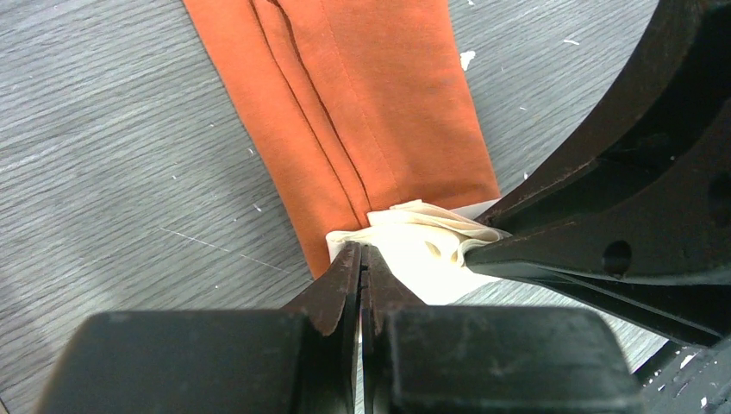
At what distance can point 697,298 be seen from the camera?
0.321ft

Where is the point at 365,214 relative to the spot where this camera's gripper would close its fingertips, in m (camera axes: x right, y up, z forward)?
(0.002, 0.016, 0.001)

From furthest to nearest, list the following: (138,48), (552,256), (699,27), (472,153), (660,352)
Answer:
(660,352) → (472,153) → (138,48) → (552,256) → (699,27)

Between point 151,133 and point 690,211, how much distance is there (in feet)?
0.50

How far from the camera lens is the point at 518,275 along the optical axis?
137 mm

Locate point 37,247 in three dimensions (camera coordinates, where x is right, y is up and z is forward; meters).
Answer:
(-0.109, -0.013, 0.123)

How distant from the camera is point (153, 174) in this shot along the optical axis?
13.3 centimetres

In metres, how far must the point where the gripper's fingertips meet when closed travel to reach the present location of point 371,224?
0.01

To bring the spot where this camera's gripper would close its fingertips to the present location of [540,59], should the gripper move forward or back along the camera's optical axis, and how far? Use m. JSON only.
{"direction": "forward", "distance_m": 0.036}

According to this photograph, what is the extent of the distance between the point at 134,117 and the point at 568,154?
14.5 cm

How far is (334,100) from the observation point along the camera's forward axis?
5.72 inches

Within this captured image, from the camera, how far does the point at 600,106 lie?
0.321 feet

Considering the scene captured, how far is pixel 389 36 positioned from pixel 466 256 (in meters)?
0.09

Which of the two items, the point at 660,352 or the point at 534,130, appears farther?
the point at 660,352

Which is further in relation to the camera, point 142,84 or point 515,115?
point 515,115

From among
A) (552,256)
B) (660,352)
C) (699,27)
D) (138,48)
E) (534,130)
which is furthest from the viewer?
(660,352)

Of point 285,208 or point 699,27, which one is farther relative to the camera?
point 285,208

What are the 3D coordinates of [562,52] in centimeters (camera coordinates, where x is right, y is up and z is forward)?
(10.2, 8.1, 19.0)

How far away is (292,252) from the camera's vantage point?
0.486 ft

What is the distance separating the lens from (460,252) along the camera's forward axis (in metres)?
0.15

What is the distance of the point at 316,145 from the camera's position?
5.72 inches

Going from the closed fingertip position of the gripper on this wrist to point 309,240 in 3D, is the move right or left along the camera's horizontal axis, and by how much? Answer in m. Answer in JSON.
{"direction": "left", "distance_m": 0.019}

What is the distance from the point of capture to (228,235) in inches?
5.55

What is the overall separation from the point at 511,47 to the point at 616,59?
0.07m

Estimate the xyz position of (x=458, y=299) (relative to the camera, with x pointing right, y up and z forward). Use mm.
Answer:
(42, -41, 169)

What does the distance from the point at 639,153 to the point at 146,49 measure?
0.16 metres

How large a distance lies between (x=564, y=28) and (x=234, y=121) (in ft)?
0.56
